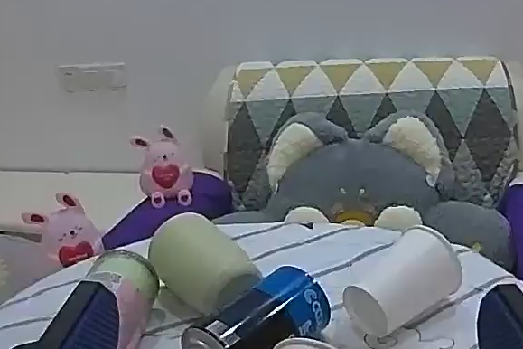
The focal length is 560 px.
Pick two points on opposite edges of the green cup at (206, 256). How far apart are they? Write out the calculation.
Actual span ≈ 7.7 cm
Edge pixels: (170, 292), (228, 235)
Span in the image = √((228 - 170)² + (292 - 235)²) = 81 px
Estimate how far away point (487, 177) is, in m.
1.16
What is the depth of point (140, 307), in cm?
45.2
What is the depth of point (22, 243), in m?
1.25
